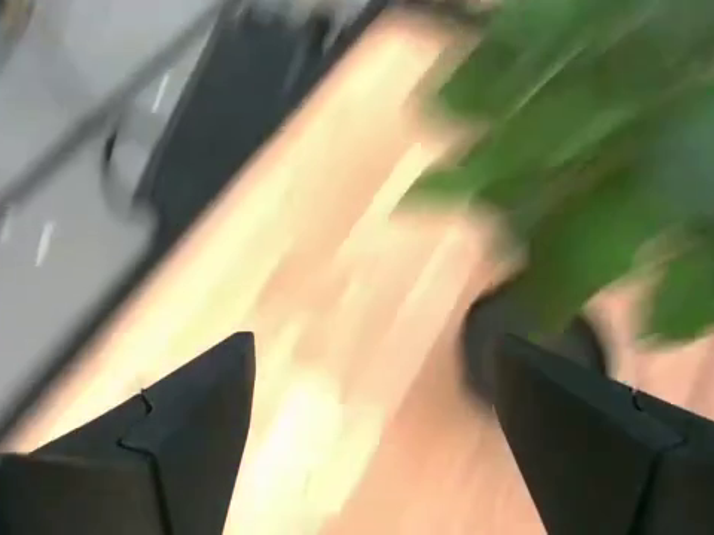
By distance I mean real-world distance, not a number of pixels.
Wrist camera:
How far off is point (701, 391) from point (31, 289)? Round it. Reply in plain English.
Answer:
Point (31, 289) and point (701, 391) are 65 inches apart.
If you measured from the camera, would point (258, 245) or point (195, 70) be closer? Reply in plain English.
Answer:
Comparing point (258, 245) and point (195, 70), the smaller distance from the camera belongs to point (258, 245).
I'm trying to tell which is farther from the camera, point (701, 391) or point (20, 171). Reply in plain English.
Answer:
When point (701, 391) and point (20, 171) are compared by camera distance, the farther is point (20, 171).
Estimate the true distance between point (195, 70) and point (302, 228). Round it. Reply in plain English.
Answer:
The distance separating point (195, 70) and point (302, 228) is roughly 29 inches.
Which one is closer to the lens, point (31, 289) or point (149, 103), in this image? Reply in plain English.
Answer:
Point (31, 289) and point (149, 103) differ in depth, and the closer of them is point (31, 289).
